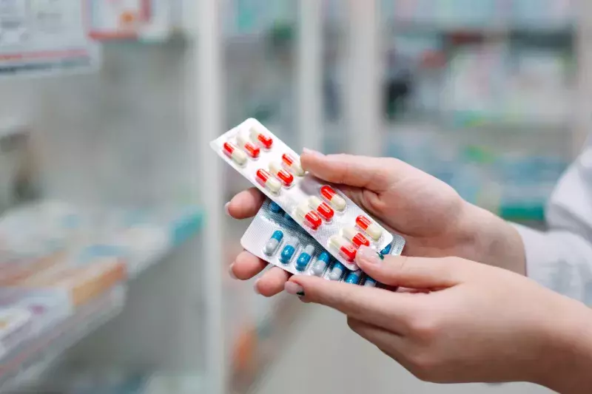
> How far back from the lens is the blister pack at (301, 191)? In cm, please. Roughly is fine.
59
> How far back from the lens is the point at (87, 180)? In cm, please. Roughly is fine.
85
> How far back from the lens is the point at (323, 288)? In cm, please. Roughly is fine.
54
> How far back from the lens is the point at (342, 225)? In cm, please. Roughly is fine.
59
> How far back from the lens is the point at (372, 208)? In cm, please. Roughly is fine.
61
